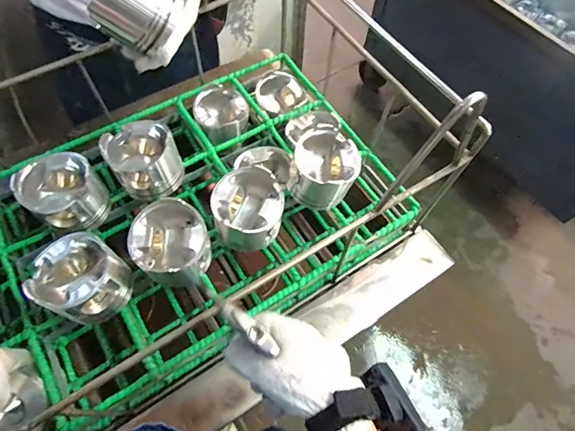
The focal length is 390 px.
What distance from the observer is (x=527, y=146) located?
1.459 m

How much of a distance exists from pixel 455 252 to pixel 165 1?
136.1 cm

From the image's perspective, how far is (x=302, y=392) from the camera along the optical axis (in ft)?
1.089

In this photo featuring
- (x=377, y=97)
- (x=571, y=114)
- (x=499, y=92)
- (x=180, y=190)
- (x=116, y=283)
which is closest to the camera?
(x=116, y=283)

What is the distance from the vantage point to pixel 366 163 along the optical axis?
2.707 ft

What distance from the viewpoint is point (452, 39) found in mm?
1489

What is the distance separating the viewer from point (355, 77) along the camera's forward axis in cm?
182.0

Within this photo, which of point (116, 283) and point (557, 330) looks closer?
point (116, 283)

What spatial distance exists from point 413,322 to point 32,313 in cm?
120.5

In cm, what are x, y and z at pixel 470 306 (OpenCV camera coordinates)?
(67.8, 33.7, 144.7)

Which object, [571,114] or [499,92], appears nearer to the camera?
[571,114]

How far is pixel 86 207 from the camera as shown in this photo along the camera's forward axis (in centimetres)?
62.1

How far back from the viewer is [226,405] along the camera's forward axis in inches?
24.06

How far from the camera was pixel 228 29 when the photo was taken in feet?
4.669

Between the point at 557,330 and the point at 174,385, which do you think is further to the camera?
the point at 557,330

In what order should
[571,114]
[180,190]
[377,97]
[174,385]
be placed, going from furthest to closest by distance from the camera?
1. [377,97]
2. [571,114]
3. [180,190]
4. [174,385]

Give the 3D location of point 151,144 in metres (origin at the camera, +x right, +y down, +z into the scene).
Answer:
(-0.238, -0.124, 0.681)

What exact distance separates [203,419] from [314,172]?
0.422 metres

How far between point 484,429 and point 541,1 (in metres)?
1.720

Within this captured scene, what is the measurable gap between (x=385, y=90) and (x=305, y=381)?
1642mm

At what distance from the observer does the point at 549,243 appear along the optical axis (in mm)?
1856

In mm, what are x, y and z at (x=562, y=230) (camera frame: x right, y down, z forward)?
(1324, 71, 1876)

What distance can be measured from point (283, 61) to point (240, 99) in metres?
0.151
